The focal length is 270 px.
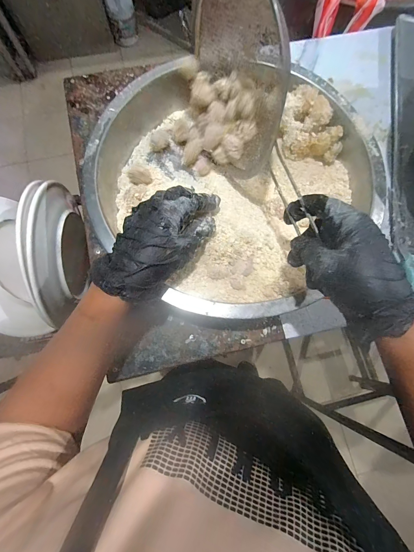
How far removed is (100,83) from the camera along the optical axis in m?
0.466

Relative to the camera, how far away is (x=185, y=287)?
0.313 m

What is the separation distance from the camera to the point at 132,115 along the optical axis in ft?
1.282

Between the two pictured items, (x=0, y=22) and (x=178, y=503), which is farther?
(x=0, y=22)

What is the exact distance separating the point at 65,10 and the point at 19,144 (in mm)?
813

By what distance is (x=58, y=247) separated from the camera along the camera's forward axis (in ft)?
1.330

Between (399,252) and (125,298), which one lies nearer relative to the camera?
(125,298)

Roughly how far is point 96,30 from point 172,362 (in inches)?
85.03

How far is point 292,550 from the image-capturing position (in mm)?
167

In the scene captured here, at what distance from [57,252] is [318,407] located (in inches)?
37.18

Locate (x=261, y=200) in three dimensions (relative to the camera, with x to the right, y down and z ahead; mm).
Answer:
(81, -112, 399)

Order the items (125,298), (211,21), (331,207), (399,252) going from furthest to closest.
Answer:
(399,252), (211,21), (125,298), (331,207)

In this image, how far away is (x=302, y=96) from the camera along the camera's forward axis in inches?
14.90

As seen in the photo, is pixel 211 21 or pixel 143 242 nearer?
pixel 143 242

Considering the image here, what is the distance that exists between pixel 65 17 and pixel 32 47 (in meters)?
0.268

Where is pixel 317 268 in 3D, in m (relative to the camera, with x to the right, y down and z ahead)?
(0.091, -0.006, 0.220)

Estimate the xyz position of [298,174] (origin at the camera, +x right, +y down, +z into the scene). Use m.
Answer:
(0.141, -0.157, 0.415)

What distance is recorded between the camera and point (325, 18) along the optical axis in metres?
0.511

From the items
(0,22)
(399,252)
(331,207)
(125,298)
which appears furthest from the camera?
(0,22)

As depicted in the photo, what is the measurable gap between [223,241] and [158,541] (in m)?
0.257

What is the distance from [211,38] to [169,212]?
269 millimetres

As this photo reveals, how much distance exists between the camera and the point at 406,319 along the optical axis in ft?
0.625

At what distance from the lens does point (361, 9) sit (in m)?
0.501
